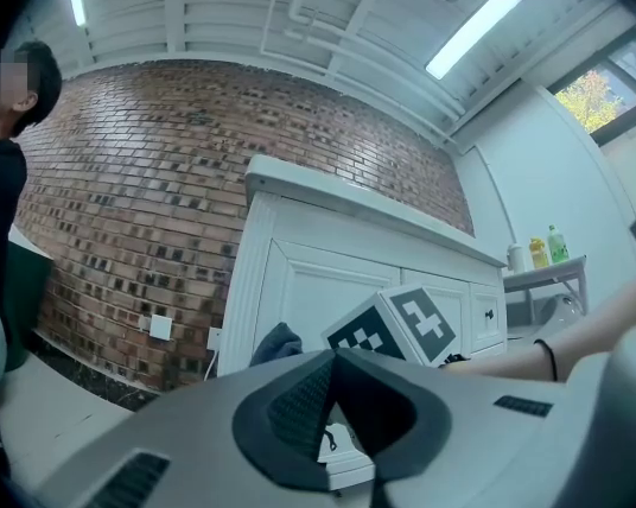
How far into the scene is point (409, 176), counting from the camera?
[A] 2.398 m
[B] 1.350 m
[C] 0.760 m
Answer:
B
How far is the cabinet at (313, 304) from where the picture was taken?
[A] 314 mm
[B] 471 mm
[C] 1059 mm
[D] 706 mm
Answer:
A
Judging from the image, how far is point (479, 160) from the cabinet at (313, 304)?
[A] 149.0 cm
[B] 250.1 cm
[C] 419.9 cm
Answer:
B
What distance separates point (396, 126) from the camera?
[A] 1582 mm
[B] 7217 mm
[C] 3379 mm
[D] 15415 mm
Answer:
A
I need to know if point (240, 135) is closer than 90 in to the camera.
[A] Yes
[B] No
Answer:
A
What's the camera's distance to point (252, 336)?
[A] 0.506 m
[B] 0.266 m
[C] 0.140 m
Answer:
B
